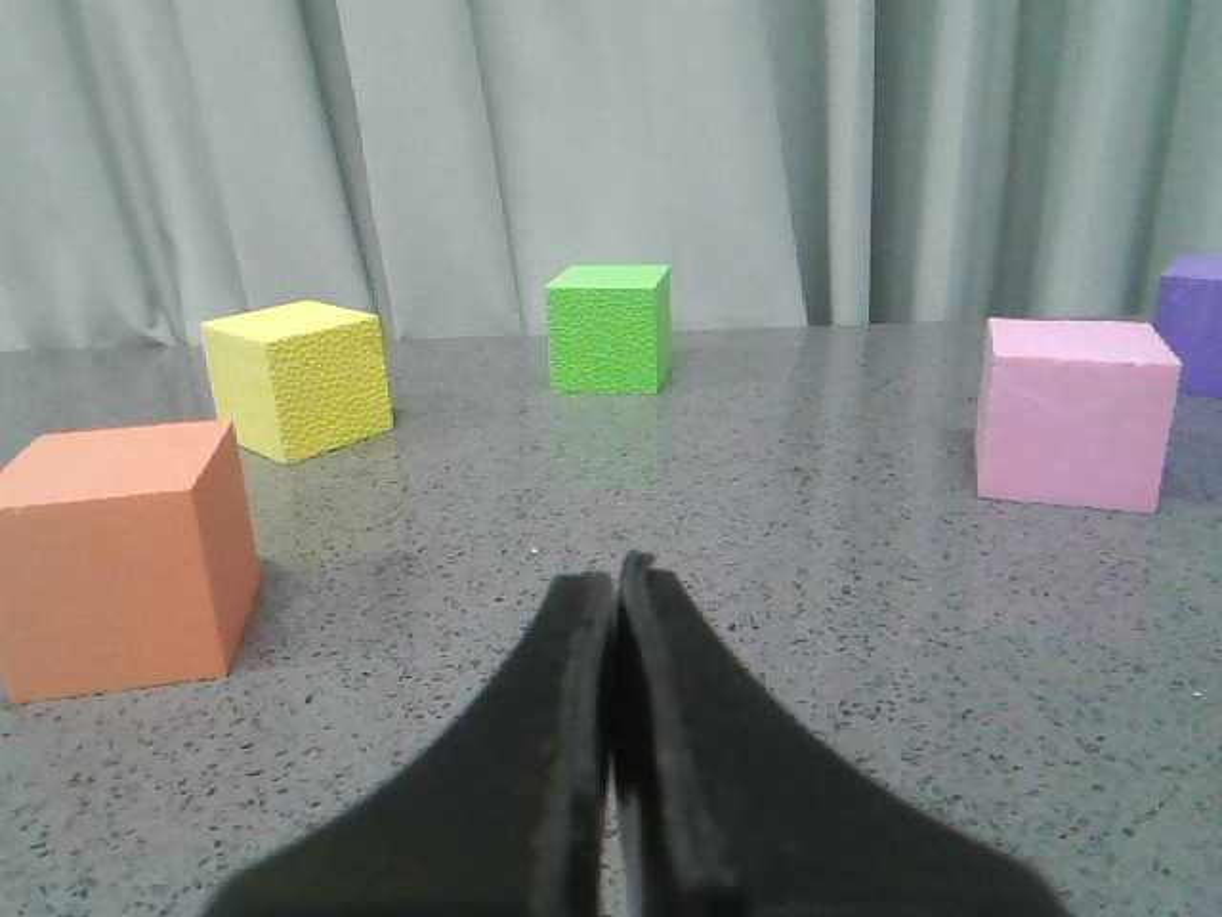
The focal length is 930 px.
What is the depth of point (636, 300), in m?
0.499
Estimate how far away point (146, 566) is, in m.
0.266
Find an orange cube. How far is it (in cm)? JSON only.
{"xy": [121, 554], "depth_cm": 26.3}
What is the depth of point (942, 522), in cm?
36.0
